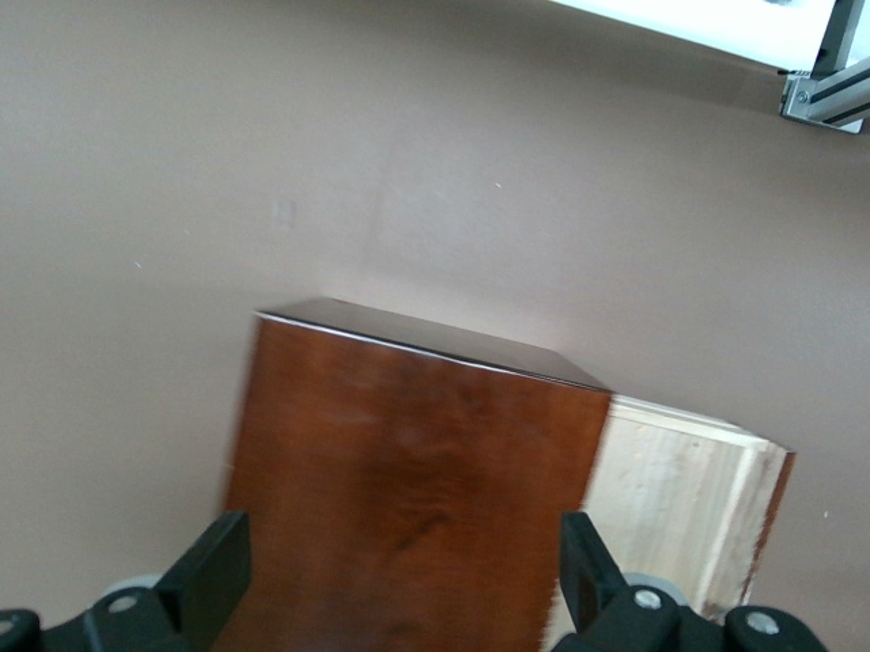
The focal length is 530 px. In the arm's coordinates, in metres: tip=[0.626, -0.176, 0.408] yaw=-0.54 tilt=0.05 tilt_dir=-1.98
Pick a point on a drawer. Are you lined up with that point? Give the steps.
Drawer: at (680, 503)
Spot straight below the gripper: (422, 380)
Offset right in the image ~ 0.230 m
Offset up in the image ~ -0.143 m
Image right, in the arm's axes = (cos(yaw), sin(yaw)) = (cos(-0.54), sin(-0.54)) = (0.858, -0.514)
Image up, in the arm's axes = (-sin(yaw), cos(yaw)) = (0.514, 0.858)
Move = offset right * image right + offset up * image up = 0.230 * (0.858, -0.514) + (-0.143) * (0.514, 0.858) = (0.124, -0.241) m
Target = tip + move = (0.626, -0.176) + (0.124, -0.241) = (0.750, -0.417) m
Length of the move = sqrt(0.124**2 + (-0.241)**2) = 0.271 m
Lined up (within 0.02 m)? 0.271 >= 0.02, so no
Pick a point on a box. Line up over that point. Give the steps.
Box: at (408, 476)
Spot straight below the gripper: (422, 380)
Offset right in the image ~ -0.012 m
Offset up in the image ~ -0.069 m
Image right, in the arm's axes = (cos(yaw), sin(yaw)) = (cos(-0.54), sin(-0.54)) = (0.858, -0.514)
Image up, in the arm's axes = (-sin(yaw), cos(yaw)) = (0.514, 0.858)
Move = offset right * image right + offset up * image up = -0.012 * (0.858, -0.514) + (-0.069) * (0.514, 0.858) = (-0.046, -0.053) m
Target = tip + move = (0.626, -0.176) + (-0.046, -0.053) = (0.580, -0.229) m
Length of the move = sqrt((-0.046)**2 + (-0.053)**2) = 0.070 m
Lined up to begin with (within 0.02 m)? 0.070 >= 0.02, so no
